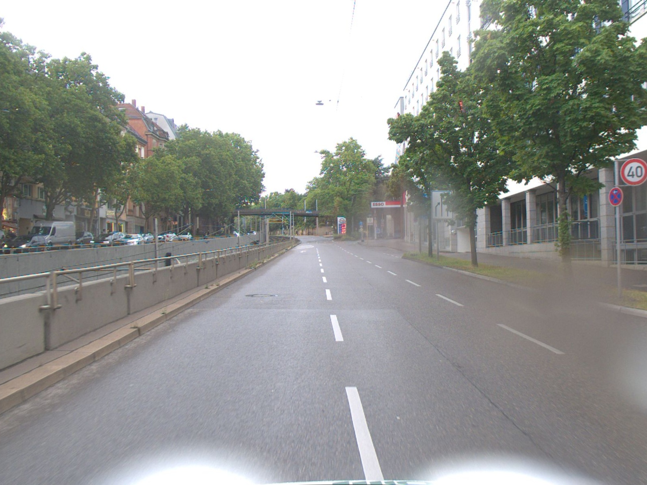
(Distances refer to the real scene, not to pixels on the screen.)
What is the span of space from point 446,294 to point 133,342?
10.2m

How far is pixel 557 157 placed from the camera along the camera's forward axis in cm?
1811

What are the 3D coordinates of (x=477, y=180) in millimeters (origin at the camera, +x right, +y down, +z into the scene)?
(7095, -2715, 29826)

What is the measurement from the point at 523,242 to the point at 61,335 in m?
35.0

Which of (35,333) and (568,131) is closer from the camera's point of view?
(35,333)

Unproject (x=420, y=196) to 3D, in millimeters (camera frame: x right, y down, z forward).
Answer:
(6295, -2853, 42014)

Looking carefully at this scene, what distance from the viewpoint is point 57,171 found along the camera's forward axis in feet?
196

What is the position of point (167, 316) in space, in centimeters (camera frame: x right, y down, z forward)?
(-278, 126, 1180)

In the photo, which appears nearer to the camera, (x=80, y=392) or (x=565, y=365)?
(x=80, y=392)

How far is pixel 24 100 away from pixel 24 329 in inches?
1891

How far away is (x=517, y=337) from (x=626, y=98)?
34.0 ft

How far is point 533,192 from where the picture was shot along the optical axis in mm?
37906

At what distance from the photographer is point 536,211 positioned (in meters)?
43.1

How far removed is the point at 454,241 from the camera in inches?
2363

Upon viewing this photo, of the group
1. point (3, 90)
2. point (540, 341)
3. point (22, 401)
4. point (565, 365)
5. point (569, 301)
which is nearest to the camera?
point (22, 401)

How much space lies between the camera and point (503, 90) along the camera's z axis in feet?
59.5

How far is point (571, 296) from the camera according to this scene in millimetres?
16064

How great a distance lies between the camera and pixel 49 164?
5671 cm

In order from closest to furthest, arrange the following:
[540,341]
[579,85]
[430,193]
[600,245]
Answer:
[540,341] → [579,85] → [600,245] → [430,193]

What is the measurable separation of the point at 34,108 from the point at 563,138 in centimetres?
4344

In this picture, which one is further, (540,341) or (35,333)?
(540,341)

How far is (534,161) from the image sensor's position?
19.5m

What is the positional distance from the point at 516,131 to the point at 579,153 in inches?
78.6
